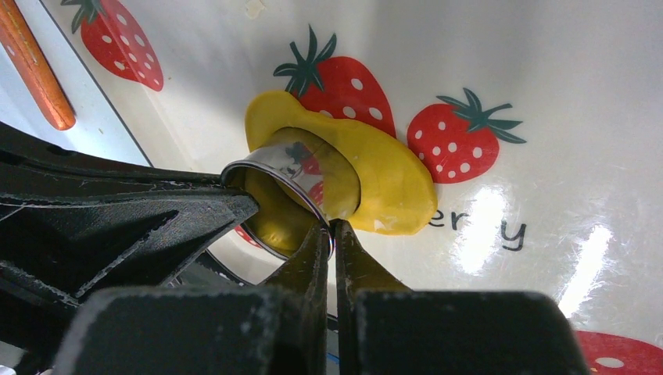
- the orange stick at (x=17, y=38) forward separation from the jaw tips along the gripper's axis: 149 millimetres.
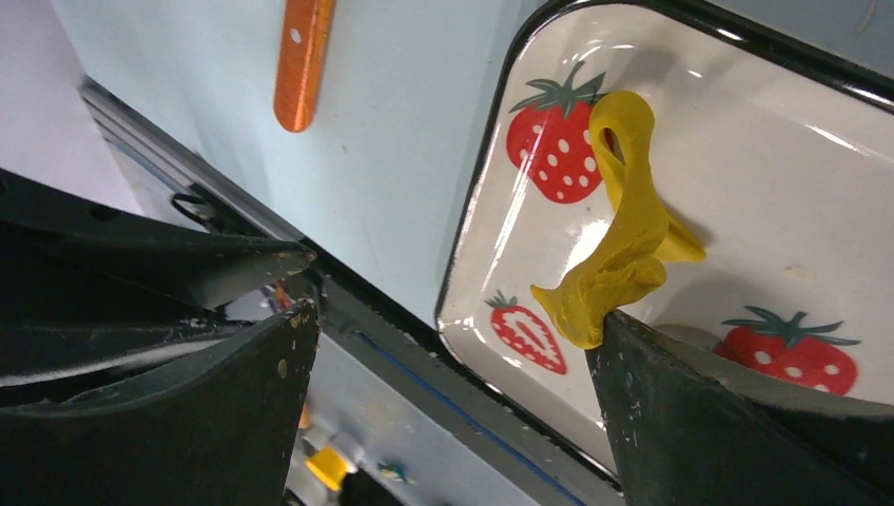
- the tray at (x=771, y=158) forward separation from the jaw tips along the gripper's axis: 39 millimetres.
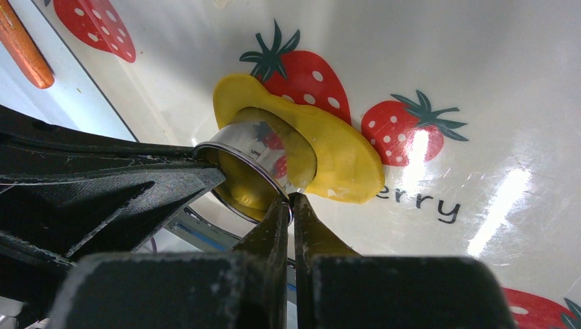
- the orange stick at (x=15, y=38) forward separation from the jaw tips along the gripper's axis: 149 millimetres.
